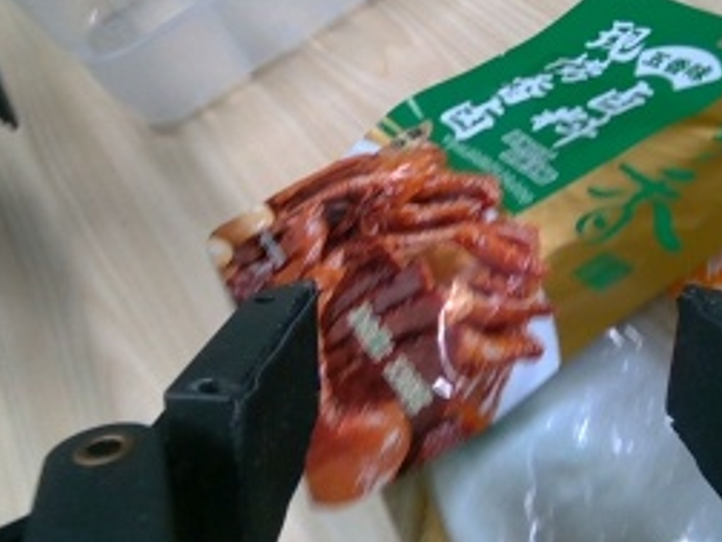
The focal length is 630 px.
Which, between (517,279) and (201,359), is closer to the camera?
(201,359)

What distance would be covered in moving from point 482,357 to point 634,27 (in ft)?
0.598

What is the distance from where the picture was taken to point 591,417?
0.154 m

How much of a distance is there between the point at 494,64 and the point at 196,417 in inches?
9.90

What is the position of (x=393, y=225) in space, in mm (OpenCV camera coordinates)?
(12, -16, 225)

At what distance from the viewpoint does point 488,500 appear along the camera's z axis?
0.498ft

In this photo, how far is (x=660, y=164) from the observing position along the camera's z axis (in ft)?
0.651

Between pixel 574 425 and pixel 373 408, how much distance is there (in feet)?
0.180

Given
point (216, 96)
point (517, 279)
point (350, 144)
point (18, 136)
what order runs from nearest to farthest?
point (517, 279) → point (350, 144) → point (216, 96) → point (18, 136)

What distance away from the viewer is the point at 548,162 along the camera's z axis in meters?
0.215

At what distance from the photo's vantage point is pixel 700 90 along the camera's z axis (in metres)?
0.218

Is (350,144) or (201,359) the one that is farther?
(350,144)

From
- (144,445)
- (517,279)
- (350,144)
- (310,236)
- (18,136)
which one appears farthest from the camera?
(18,136)

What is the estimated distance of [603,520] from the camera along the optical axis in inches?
5.37

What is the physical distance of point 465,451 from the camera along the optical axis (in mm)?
162

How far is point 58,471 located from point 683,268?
15.3cm

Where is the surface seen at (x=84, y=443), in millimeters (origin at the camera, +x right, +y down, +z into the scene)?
(-29, 18, 70)

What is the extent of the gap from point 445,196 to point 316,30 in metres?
0.150

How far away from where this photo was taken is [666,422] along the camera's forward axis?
14.8cm

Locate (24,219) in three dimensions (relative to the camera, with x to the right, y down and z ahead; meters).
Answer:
(-0.160, -0.025, 0.319)

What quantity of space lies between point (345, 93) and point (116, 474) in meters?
0.263

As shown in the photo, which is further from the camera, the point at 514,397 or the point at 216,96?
the point at 216,96

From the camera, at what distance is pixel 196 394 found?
7.1 centimetres
